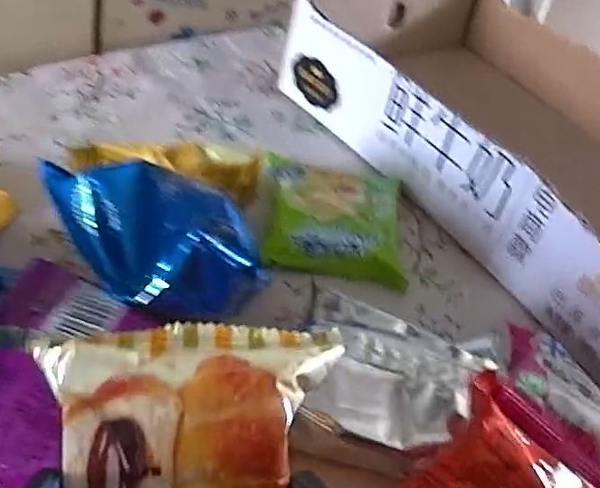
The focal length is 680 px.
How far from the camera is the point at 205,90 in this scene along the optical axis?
420 millimetres

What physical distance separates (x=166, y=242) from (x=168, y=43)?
0.290 meters

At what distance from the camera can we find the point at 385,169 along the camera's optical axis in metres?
0.376

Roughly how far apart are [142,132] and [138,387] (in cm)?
27.1

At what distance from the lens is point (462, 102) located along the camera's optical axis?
0.458m

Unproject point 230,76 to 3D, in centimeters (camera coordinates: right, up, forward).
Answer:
(-4.4, 11.2, 44.1)

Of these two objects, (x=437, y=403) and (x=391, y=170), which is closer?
(x=437, y=403)

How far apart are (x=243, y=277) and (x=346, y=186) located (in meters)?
0.136

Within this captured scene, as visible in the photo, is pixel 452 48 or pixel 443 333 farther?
pixel 452 48

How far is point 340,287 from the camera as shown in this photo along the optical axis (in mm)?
311

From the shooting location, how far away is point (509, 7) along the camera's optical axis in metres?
0.489

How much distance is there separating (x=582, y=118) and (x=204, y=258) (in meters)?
0.366

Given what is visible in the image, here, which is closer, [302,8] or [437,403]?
[437,403]

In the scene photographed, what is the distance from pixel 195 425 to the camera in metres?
0.121

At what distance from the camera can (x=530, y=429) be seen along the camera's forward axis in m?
0.216

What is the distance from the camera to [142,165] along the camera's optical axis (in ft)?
0.795

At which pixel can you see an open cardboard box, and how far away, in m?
[531,170], 0.294 m

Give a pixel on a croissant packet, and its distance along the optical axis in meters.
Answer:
[187,442], 0.120 meters

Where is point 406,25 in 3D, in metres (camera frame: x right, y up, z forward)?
(0.081, 0.157, 0.469)
